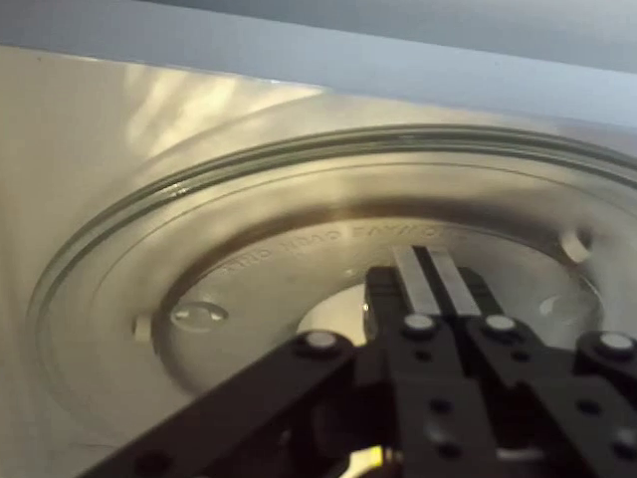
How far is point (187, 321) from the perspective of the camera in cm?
26.3

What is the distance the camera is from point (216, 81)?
17.4 centimetres

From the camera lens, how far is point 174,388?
0.298 meters

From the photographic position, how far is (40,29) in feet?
0.558

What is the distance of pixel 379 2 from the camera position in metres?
0.204

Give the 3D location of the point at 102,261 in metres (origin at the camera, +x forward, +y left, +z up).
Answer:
(0.218, 0.070, -0.007)

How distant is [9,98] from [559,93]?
15.2 cm

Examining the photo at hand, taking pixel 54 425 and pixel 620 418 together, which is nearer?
pixel 620 418

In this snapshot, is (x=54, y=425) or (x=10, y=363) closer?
(x=10, y=363)

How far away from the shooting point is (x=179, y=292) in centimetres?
24.8

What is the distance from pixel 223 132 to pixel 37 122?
0.051 metres

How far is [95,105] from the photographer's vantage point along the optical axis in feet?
0.586

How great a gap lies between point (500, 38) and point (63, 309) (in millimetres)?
172

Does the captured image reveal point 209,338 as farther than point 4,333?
Yes

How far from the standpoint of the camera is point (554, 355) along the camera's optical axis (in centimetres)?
12.4

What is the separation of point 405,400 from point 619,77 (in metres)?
0.152

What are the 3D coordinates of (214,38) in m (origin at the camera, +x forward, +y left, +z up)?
(0.182, 0.028, 0.055)

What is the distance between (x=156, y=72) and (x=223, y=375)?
0.160 m

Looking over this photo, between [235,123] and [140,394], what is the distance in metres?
0.162

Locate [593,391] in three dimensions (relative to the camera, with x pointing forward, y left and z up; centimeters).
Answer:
(10.4, -4.1, -2.3)

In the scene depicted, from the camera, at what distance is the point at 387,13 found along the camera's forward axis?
207mm

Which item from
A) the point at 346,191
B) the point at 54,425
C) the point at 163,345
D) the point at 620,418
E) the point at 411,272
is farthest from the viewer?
the point at 54,425

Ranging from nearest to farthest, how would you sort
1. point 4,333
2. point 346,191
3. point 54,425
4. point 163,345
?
point 346,191 → point 4,333 → point 163,345 → point 54,425
